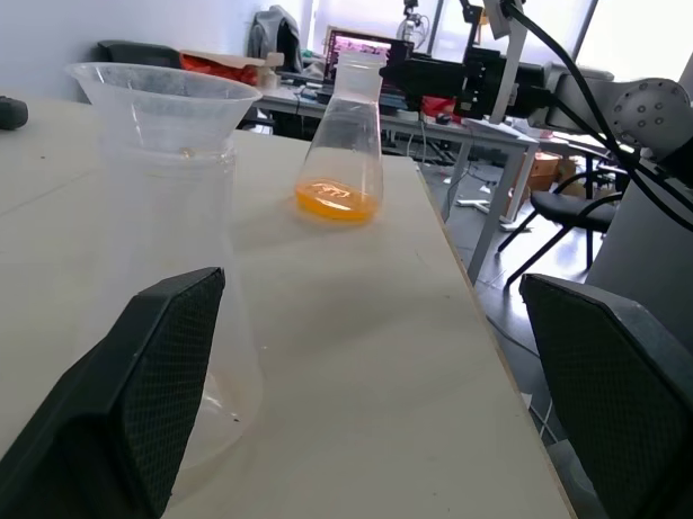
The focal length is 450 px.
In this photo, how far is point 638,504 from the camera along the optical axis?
66 mm

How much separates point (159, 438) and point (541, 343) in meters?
0.08

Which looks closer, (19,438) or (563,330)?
(19,438)

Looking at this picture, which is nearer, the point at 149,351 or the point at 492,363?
the point at 149,351

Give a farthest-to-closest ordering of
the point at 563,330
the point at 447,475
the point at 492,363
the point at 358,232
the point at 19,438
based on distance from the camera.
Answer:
the point at 358,232, the point at 492,363, the point at 447,475, the point at 563,330, the point at 19,438

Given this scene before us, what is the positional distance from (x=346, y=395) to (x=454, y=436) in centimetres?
5.8

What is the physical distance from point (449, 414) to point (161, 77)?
204 millimetres

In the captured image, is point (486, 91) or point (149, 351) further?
point (486, 91)

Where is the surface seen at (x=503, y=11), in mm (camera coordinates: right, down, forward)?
(128, -204, 361)

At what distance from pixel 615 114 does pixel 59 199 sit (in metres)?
0.48

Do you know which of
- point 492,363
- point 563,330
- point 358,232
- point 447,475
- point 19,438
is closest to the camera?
point 19,438

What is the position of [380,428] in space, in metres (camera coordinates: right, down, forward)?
(0.016, 0.082, 0.216)

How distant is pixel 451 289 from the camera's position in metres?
0.37

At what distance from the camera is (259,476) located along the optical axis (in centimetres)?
18.0

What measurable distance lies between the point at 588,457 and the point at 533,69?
35.6 centimetres

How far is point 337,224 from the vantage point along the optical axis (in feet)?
1.46

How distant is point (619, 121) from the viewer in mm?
354

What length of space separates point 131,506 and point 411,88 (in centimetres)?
38.7

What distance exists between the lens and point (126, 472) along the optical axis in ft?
0.20

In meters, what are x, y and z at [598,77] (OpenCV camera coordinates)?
(0.202, -0.146, 0.353)

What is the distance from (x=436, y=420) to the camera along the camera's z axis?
0.750 feet

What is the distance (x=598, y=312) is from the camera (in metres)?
0.07

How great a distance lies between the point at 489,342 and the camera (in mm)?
305
